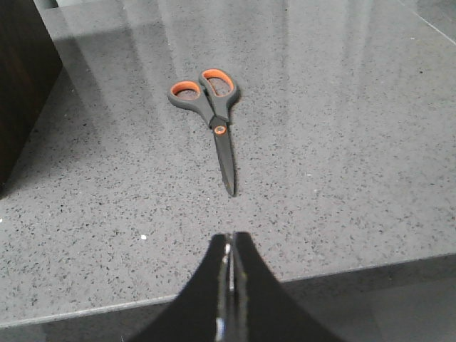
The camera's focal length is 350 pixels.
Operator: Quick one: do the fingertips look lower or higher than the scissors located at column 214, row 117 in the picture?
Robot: The fingertips are lower in the picture.
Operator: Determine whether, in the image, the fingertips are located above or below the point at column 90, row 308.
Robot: In the image, the fingertips are above the point at column 90, row 308.
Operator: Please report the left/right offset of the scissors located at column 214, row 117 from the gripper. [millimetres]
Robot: About 13 mm to the left, I think.
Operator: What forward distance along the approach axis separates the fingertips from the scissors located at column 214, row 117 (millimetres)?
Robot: I'd say 256 mm.
